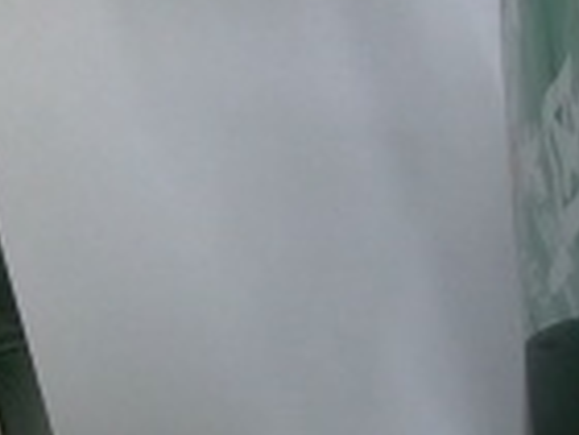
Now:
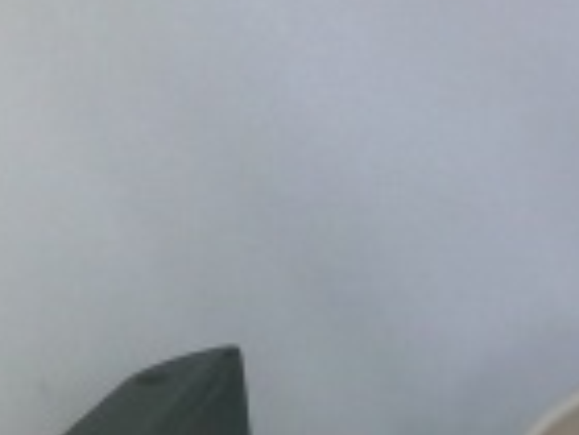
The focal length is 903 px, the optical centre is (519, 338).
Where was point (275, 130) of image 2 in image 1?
[436, 342]
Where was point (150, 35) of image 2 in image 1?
[348, 228]
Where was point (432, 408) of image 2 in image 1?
out of view
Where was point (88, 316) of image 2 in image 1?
out of view
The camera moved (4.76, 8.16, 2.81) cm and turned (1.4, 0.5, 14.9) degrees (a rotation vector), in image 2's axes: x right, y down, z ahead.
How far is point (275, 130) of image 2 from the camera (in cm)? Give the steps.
Same point in image 1: (436, 342)
Lens distortion: small
Corrected for the turn = (436, 342) rotated by (-1.4, -0.5, -14.9) degrees = (435, 386)
Shift in y = 386 - 130 = 256 px
Pixels from centre = 386 - 338 = 48 px
Depth = (focal length * move down - pixels from centre * move ahead) / shift = (903 * 8.16 - 48 * 2.81) / 256 = (7368.48 - 134.88) / 256 = 7233.6 / 256 = 28.3 cm
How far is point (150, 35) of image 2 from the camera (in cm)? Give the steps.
Same point in image 1: (348, 228)
Lens distortion: small
Corrected for the turn = (348, 228) rotated by (-1.4, -0.5, -14.9) degrees = (321, 299)
Shift in y = 299 - 35 = 264 px
Pixels from centre = 299 - 338 = -39 px
Depth = (focal length * move down - pixels from centre * move ahead) / shift = (903 * 8.16 - (-39) * 2.81) / 264 = (7368.48 - (-109.59)) / 264 = 7478.07 / 264 = 28.3 cm
